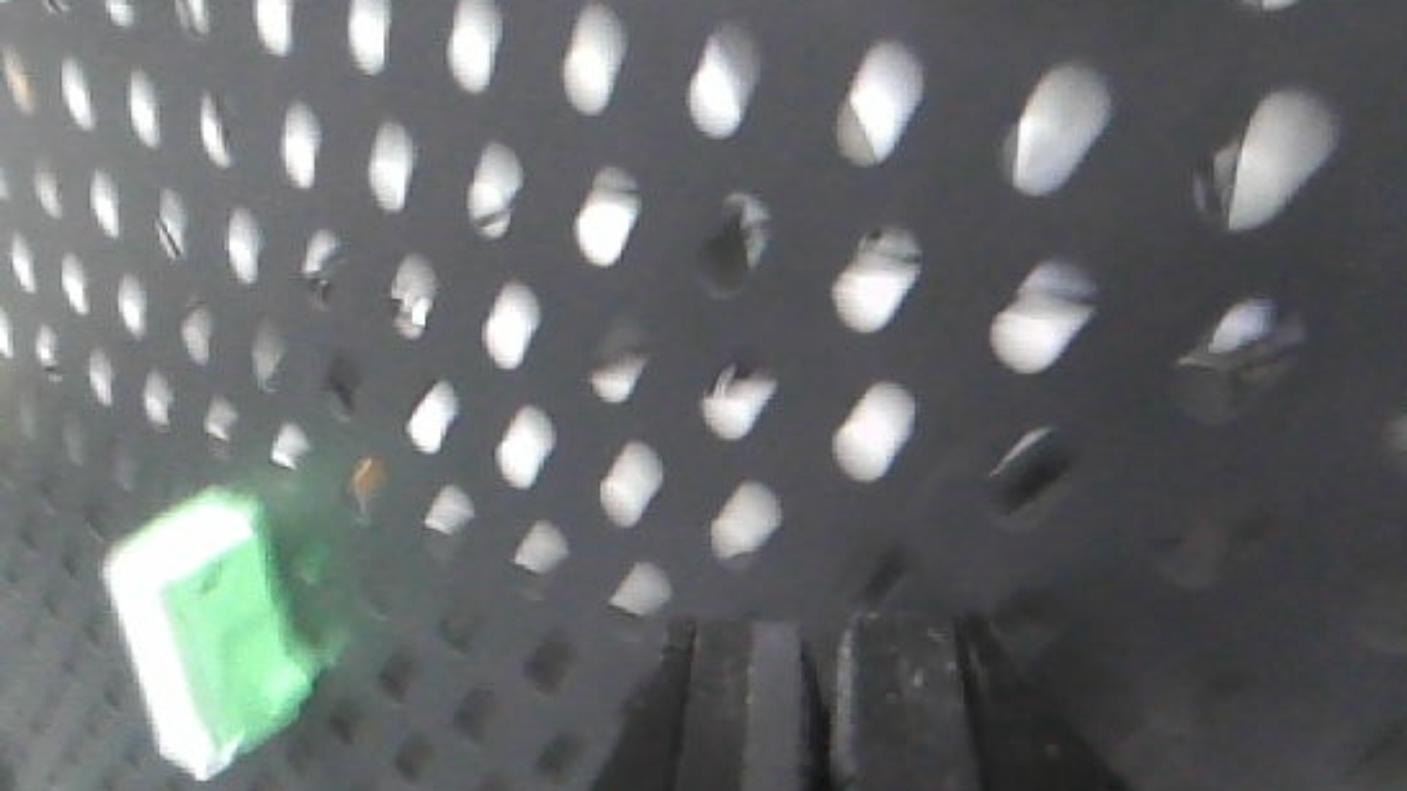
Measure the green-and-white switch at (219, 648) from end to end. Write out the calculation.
Physical span ~ 3.8 cm
Opposite edges: (162, 513), (259, 743)
Span in the image = sqrt((259 - 162)**2 + (743 - 513)**2) = 250 px
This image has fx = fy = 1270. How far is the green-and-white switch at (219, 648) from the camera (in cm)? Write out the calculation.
Depth = focal length * physical span / span in the image = 1270 * 3.8 / 250 = 19.3 cm
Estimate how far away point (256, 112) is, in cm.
15.8
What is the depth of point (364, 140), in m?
0.150
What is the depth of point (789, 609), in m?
0.143
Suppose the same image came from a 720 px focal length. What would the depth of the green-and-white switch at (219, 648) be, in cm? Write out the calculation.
Depth = focal length * physical span / span in the image = 720 * 3.8 / 250 = 10.9 cm
